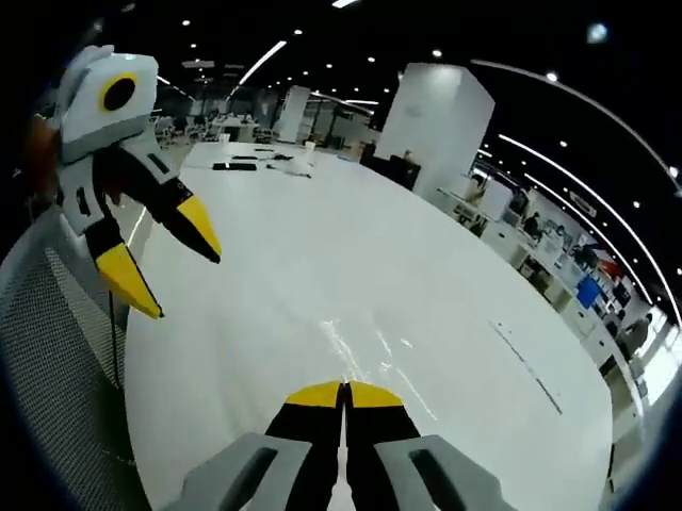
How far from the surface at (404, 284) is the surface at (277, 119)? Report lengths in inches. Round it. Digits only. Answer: 246
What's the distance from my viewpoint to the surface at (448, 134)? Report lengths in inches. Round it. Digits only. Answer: 81
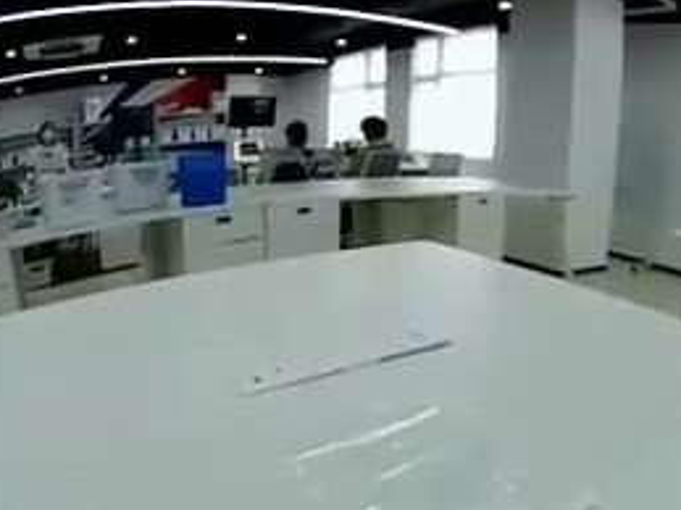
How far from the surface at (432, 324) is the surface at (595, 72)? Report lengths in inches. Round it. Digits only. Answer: 168
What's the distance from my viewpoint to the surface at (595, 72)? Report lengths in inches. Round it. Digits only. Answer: 165
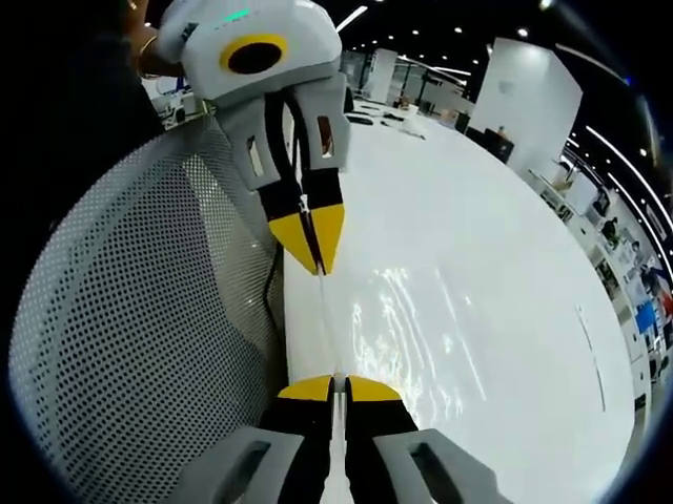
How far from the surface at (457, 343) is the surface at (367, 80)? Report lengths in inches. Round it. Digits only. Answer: 247
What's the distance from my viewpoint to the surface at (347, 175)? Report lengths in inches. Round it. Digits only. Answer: 15
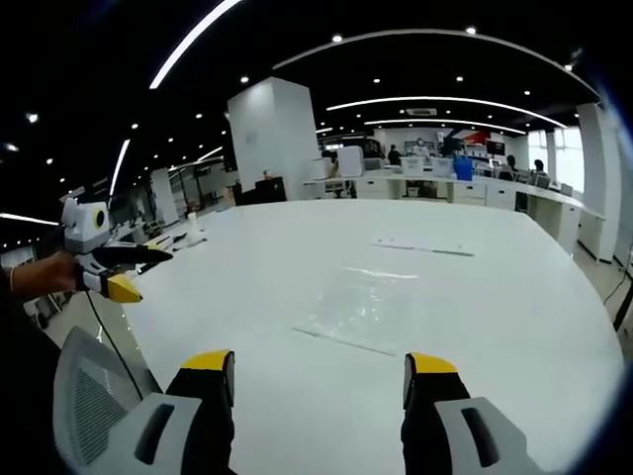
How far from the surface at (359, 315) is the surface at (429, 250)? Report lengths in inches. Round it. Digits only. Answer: 12
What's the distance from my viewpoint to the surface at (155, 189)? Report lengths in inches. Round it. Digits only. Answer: 176
